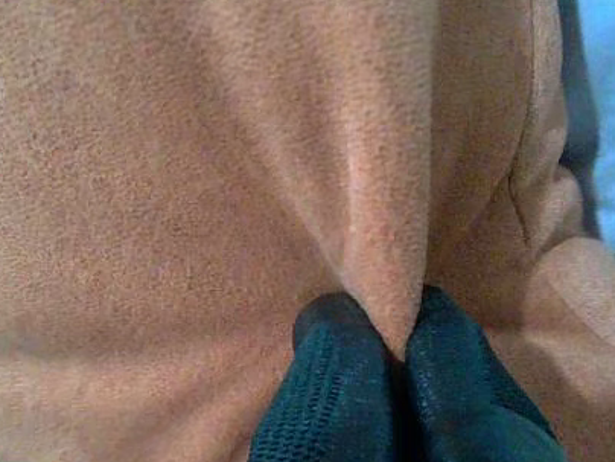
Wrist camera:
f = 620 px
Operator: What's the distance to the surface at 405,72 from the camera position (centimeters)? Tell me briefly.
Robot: 6.8 cm, roughly.
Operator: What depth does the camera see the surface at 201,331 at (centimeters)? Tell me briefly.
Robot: Close to 10.5 cm.
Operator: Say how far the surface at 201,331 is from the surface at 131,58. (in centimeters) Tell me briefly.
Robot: 4.7 cm
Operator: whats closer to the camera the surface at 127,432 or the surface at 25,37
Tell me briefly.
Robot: The surface at 25,37 is closer.
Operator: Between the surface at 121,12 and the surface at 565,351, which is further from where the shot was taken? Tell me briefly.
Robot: The surface at 565,351 is further.
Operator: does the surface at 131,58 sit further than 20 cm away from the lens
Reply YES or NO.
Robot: NO
